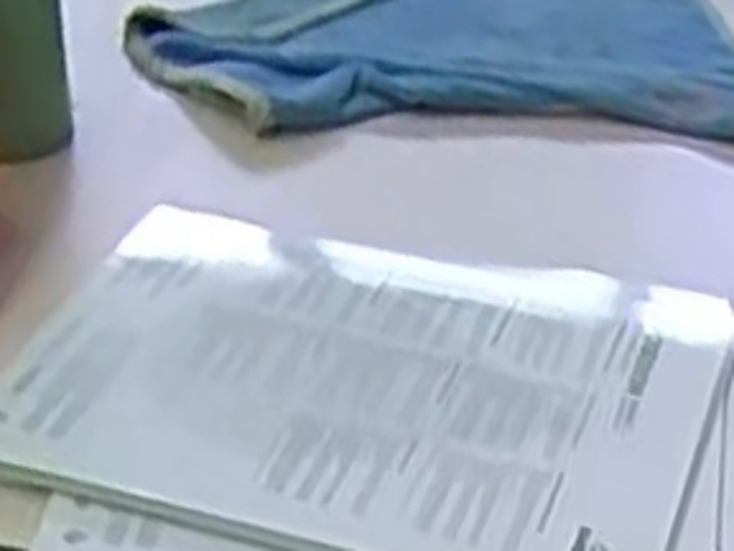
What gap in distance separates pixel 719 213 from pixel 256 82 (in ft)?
0.856

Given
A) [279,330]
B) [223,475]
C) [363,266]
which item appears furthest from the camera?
[363,266]

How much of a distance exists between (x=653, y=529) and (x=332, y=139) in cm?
36.2

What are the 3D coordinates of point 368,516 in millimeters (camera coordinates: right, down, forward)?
(1, 92, 640)

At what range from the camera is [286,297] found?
766 mm

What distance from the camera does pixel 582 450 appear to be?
2.213 feet

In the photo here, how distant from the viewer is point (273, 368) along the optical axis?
28.35 inches

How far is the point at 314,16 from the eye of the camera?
0.990m

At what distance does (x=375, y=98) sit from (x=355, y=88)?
0.042 feet

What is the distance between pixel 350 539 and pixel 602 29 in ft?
1.640

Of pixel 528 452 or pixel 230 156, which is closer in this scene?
pixel 528 452

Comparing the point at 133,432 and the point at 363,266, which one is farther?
the point at 363,266

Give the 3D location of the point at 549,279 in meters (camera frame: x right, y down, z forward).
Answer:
(0.093, 0.002, 0.850)

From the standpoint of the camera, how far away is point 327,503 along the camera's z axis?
2.110 feet

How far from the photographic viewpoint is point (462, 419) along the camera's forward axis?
0.696m

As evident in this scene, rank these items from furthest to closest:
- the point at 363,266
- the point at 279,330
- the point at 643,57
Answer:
the point at 643,57 > the point at 363,266 > the point at 279,330

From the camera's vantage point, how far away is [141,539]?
0.631 m

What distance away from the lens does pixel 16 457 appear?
0.669 meters

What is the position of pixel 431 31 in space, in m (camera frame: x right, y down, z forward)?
(0.039, -0.144, 0.994)

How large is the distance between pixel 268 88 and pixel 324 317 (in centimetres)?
20.1

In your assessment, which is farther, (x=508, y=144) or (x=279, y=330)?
(x=508, y=144)

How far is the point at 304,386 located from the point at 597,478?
5.20 inches

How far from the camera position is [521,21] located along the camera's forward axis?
40.19 inches
